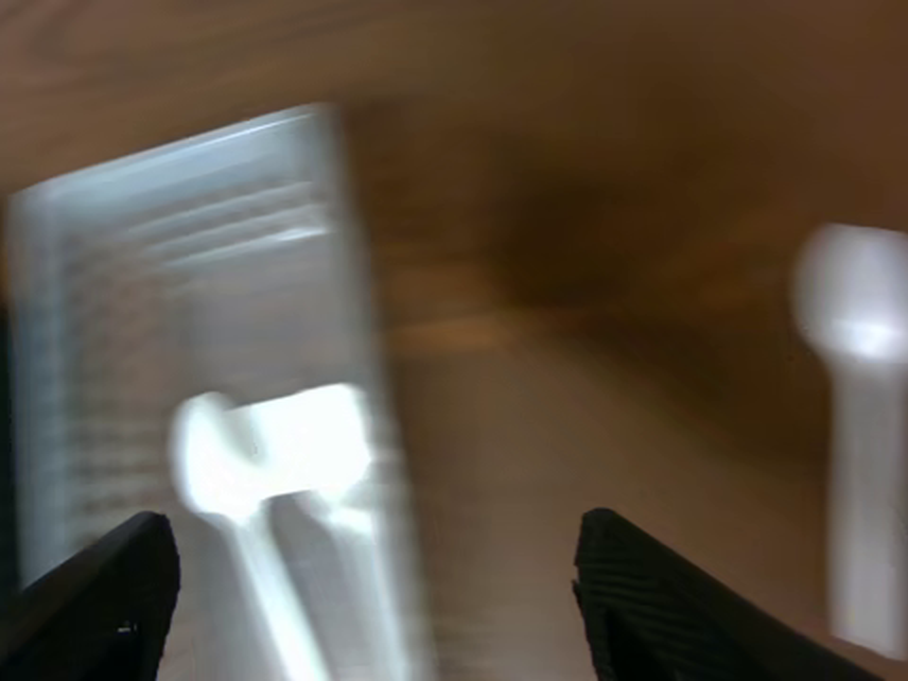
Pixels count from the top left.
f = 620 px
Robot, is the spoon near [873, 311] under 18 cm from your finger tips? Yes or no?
No
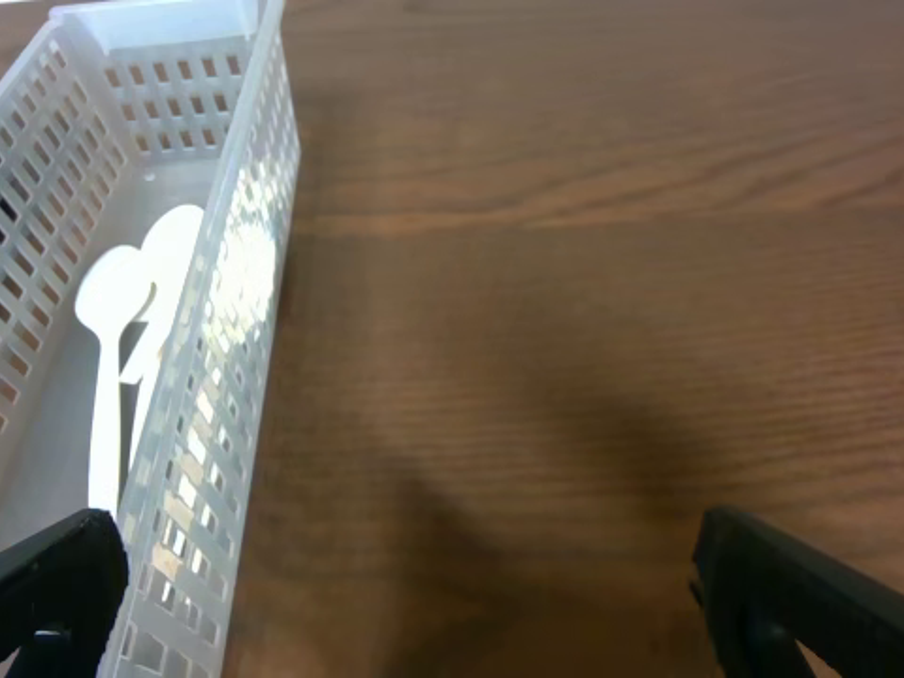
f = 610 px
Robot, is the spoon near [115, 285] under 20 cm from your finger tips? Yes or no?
No
